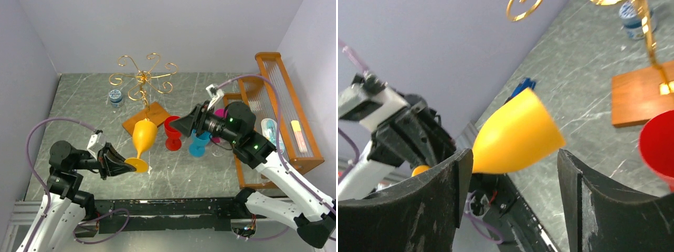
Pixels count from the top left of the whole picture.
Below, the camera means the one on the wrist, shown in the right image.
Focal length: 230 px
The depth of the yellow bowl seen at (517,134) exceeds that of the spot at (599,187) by 16 cm.
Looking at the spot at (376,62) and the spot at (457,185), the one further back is the spot at (376,62).
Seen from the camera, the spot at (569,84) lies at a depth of 60 cm.
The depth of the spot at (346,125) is 69 cm.
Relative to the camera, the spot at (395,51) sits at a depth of 64 cm.
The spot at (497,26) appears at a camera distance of 72 cm.
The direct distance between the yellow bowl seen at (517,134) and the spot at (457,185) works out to 12 cm.
